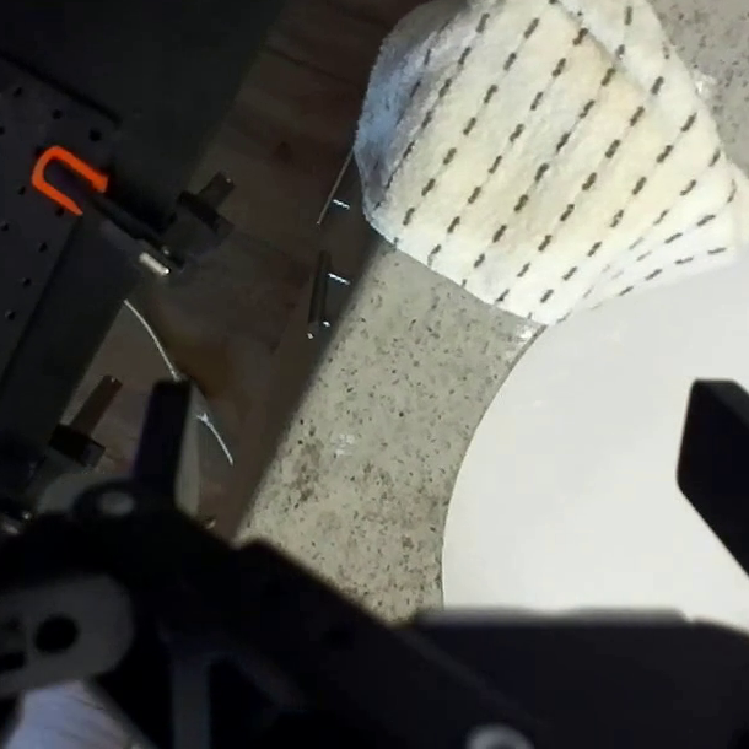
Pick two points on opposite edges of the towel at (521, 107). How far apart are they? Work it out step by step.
Actual size ~ 16.5 cm
Edges: (366, 193), (662, 30)
Size in pixels = sqrt((662 - 366)**2 + (193 - 30)**2) = 338 px
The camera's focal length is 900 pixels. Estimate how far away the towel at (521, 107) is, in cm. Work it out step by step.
Depth = focal length * actual size / size in pixels = 900 * 16.5 / 338 = 43.9 cm
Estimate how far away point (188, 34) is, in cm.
50.4
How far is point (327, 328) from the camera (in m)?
0.521
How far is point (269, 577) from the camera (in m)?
0.093
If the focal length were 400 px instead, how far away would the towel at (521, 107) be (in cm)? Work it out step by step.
Depth = focal length * actual size / size in pixels = 400 * 16.5 / 338 = 19.5 cm
